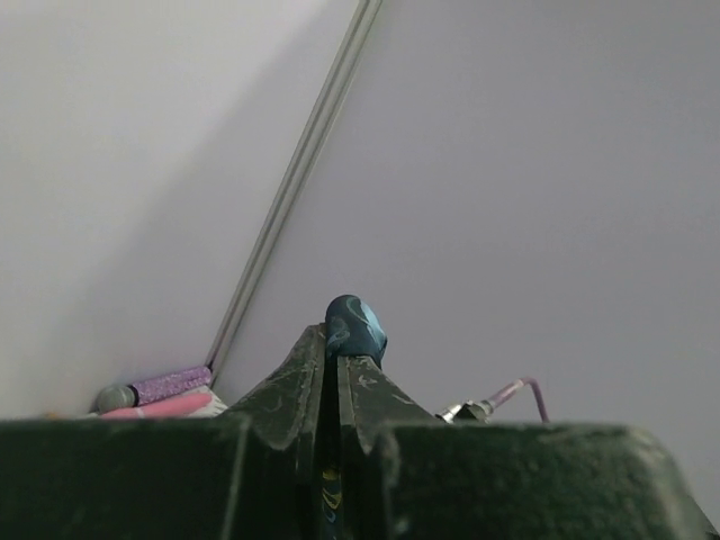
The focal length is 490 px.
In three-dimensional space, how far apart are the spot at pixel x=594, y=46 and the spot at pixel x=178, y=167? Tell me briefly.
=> About 23.5 inches.
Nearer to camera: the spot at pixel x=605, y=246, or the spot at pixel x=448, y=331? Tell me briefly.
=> Closer: the spot at pixel x=605, y=246
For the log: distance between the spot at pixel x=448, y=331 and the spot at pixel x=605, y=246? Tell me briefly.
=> It's about 10.0 inches.
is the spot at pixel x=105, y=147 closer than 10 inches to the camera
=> no
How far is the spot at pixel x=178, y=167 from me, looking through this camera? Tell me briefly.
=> Depth: 26.8 inches.
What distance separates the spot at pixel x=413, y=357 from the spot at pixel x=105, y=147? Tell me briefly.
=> Around 21.4 inches, point to point.
